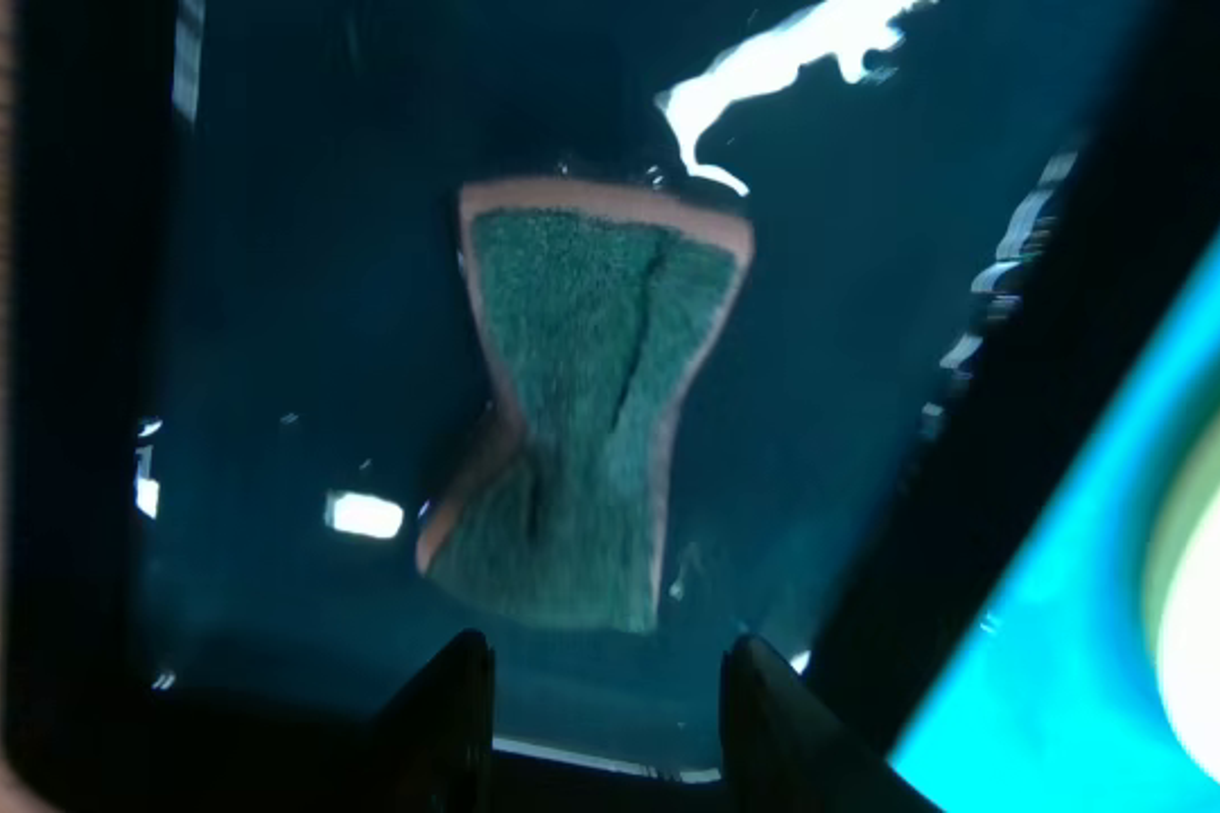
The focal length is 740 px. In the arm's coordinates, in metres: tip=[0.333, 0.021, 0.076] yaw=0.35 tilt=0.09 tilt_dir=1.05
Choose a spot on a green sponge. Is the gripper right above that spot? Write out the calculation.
Green sponge: at (572, 407)
Where the gripper would land: (587, 468)
Error right in the picture ~ -0.002 m
Error up in the picture ~ 0.014 m
Picture right, in the arm's axes = (cos(yaw), sin(yaw)) = (cos(0.35), sin(0.35)) = (0.939, 0.343)
Picture up, in the arm's axes = (-sin(yaw), cos(yaw)) = (-0.343, 0.939)
Move = error right * picture right + error up * picture up = -0.002 * (0.939, 0.343) + 0.014 * (-0.343, 0.939) = (-0.007, 0.012) m
New position = tip + move = (0.333, 0.021) + (-0.007, 0.012) = (0.326, 0.033) m
Distance to move = sqrt((-0.007)**2 + 0.012**2) = 0.014 m
Lined up (within 0.02 m)? 0.014 < 0.02, so yes
